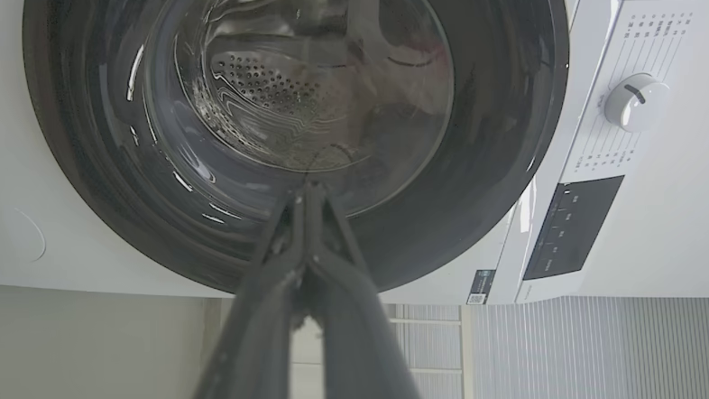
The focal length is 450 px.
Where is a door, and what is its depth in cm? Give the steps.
Pixel: (101, 85)
Endpoints: (26, 75), (565, 75)
Span in pixels = 565 − 26 = 539 px
Real span ≈ 48.8 cm
Depth = focal length × real span ÷ span in pixels = 450 × 48.8 ÷ 539 = 40.7 cm
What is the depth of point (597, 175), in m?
0.497
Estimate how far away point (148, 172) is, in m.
0.472
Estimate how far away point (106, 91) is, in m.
0.429
